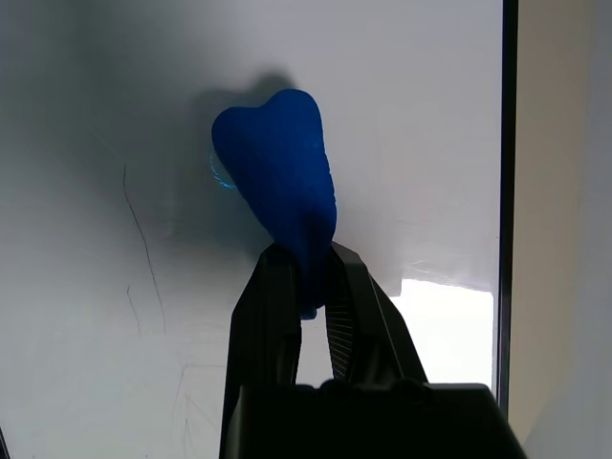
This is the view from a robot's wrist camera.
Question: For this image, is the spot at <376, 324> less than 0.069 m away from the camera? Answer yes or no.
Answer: No.

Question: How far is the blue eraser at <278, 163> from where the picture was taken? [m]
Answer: The depth is 0.116 m.

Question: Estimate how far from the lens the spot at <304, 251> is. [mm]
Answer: It's about 117 mm away.

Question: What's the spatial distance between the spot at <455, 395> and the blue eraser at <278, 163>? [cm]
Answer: Best guess: 7.8 cm.

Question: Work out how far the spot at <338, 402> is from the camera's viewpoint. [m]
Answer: Maybe 0.063 m.

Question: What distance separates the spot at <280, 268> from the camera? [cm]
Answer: 10.1 cm, roughly.

